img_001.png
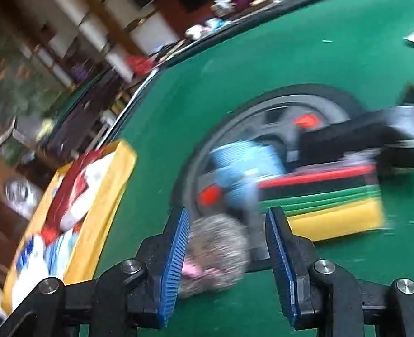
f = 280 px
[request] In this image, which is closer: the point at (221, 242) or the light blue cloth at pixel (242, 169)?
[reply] point at (221, 242)
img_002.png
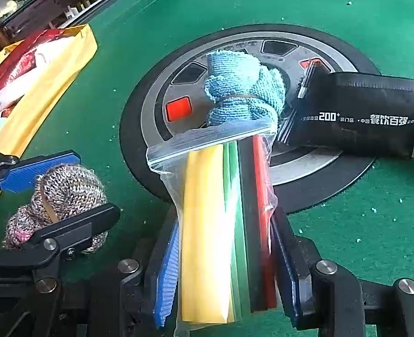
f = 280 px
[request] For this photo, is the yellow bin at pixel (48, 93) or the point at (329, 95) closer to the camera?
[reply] point at (329, 95)
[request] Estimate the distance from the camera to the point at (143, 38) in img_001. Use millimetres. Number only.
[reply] 2869
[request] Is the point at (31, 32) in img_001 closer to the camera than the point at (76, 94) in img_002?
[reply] no
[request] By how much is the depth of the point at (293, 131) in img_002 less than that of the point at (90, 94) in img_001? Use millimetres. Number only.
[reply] 1714
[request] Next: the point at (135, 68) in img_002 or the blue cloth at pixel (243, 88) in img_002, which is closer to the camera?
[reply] blue cloth at pixel (243, 88) in img_002
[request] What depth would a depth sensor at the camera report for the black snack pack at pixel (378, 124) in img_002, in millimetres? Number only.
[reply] 136
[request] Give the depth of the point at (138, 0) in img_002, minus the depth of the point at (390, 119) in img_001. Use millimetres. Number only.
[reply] 307
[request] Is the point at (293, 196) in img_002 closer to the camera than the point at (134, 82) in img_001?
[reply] yes
